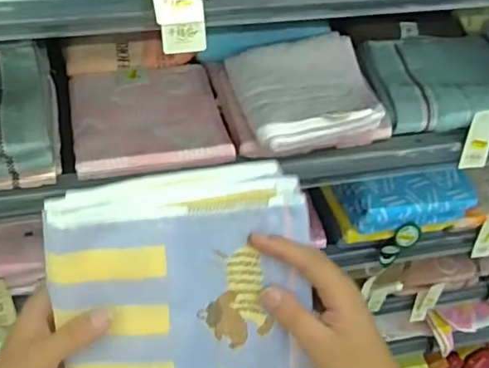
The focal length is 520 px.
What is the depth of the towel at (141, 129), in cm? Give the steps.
Edge pixels: (71, 128), (219, 111)
Actual size ≈ 18.3 cm
Size in the image = sqrt((219 - 71)^2 + (128 - 111)^2) = 149 px
Depth = focal length * actual size / size in the image = 520 * 18.3 / 149 = 63.9 cm
